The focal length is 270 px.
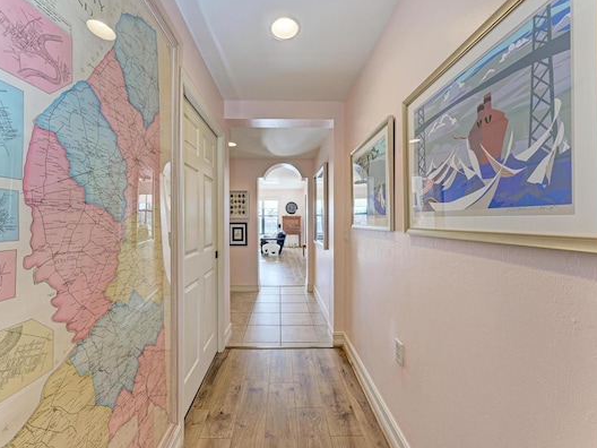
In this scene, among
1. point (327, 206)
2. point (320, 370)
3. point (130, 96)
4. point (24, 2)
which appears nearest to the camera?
point (24, 2)

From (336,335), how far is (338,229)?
1034mm

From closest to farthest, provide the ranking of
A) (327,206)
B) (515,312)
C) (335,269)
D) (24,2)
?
(24,2), (515,312), (335,269), (327,206)

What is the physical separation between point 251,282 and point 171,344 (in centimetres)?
342

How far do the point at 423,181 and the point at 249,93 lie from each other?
181cm

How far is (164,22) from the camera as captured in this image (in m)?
1.21

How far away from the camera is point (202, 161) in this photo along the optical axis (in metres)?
2.06

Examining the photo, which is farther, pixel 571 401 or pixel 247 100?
pixel 247 100

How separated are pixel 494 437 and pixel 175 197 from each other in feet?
5.03

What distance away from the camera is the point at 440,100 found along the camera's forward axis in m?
1.07

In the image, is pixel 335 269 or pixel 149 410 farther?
pixel 335 269

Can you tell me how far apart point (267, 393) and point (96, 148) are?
1.90 m

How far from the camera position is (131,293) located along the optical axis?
100cm

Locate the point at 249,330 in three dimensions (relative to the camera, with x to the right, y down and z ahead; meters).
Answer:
(-0.56, 1.18, 3.04)

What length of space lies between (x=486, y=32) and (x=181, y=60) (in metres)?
1.36

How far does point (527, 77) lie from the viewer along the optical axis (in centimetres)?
70

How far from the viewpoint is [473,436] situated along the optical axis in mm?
950

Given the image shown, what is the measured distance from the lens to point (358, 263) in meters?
2.25

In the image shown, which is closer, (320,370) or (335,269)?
(320,370)

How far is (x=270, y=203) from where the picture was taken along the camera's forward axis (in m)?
12.0

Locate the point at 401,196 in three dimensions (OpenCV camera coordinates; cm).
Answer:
(52, -14, 144)

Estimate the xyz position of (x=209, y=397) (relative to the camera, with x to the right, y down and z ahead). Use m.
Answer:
(-0.63, 1.21, 1.91)

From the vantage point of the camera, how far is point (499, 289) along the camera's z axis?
0.84 m
